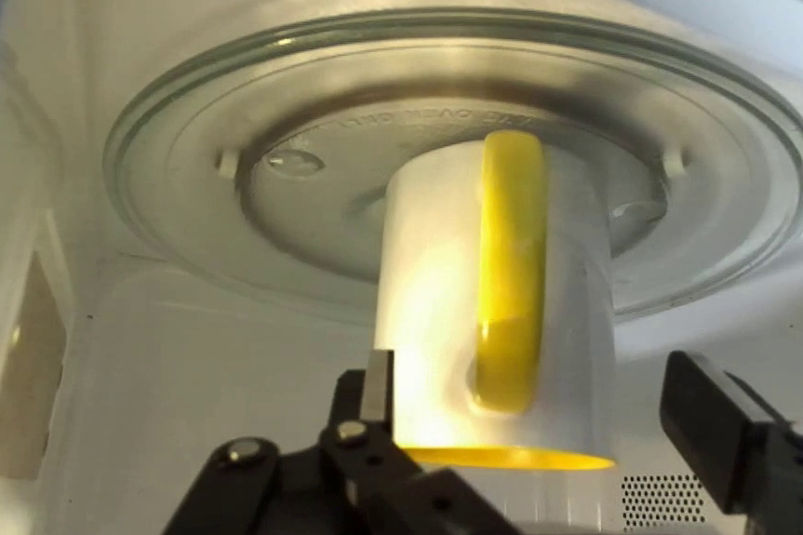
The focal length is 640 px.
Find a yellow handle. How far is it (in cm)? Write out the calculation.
Pixel: (515, 157)
Edges: (507, 411), (515, 131)
Span in the image = √((515 − 507)² + (411 − 131)²) = 280 px
Real span ≈ 8.3 cm
Depth = focal length × real span ÷ span in the image = 640 × 8.3 ÷ 280 = 19.0 cm
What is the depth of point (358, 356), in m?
0.387
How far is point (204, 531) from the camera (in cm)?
9.3
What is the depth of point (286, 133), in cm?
21.5
